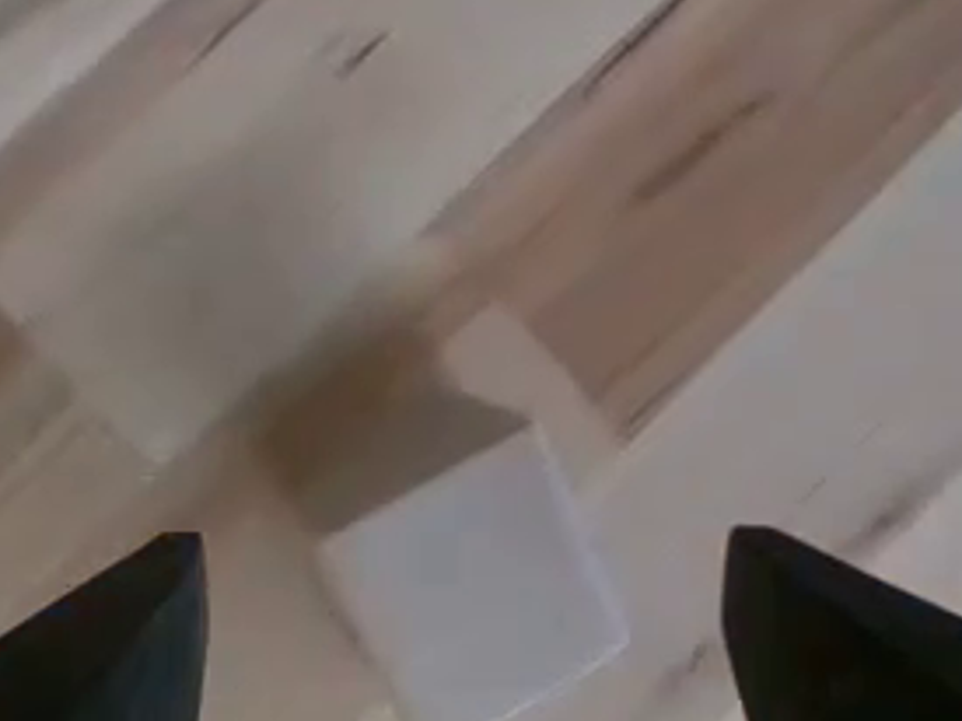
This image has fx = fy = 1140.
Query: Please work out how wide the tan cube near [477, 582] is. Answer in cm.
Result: 3.0 centimetres.
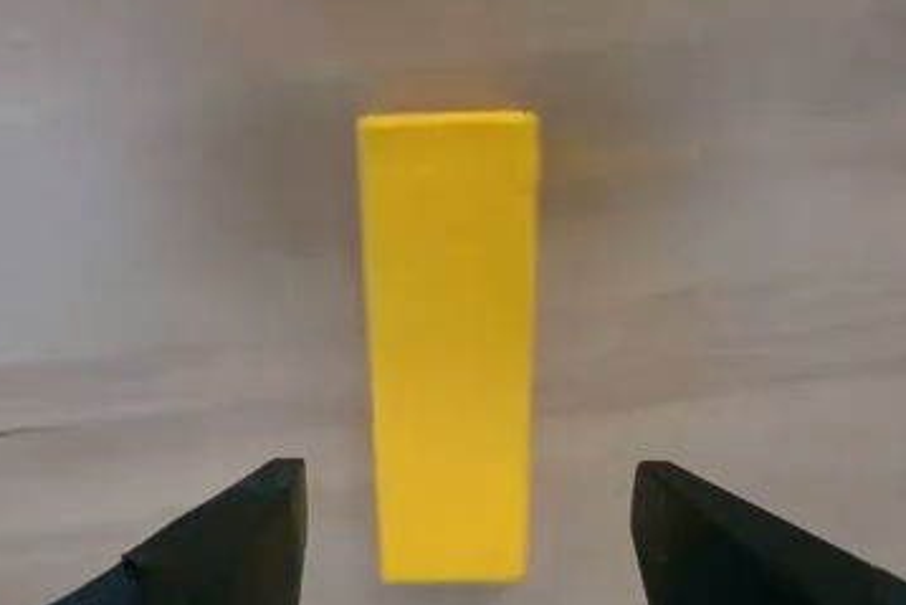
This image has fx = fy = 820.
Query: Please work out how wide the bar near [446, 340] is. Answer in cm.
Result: 2.9 centimetres.
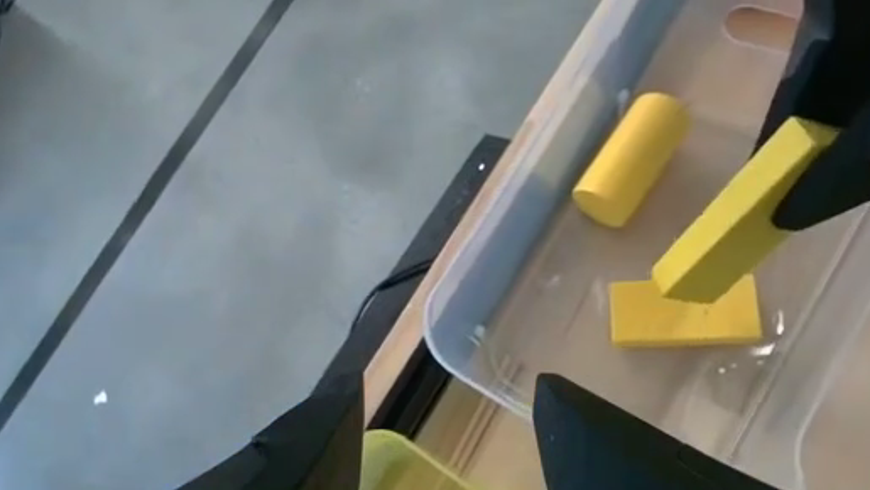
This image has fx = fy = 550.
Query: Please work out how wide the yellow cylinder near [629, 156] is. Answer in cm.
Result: 3.1 centimetres.
